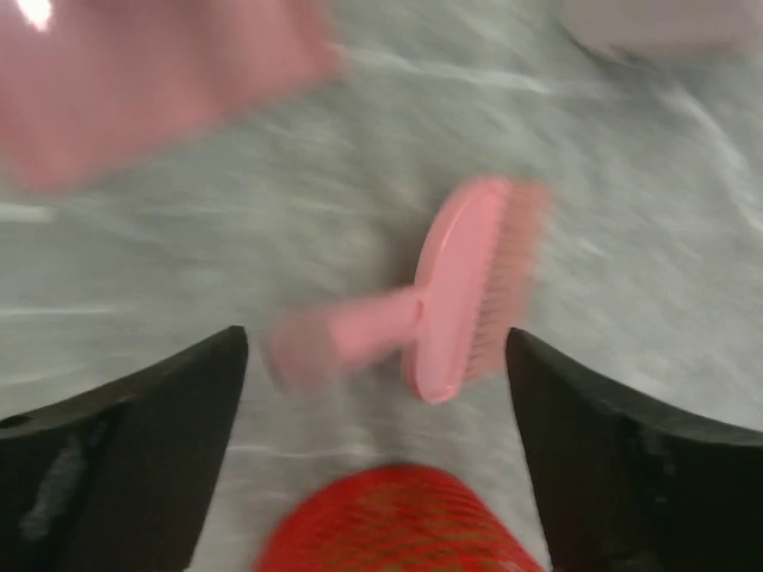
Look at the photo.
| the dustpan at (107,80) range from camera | 7.8 inches |
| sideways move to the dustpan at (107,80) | 4.6 inches to the left |
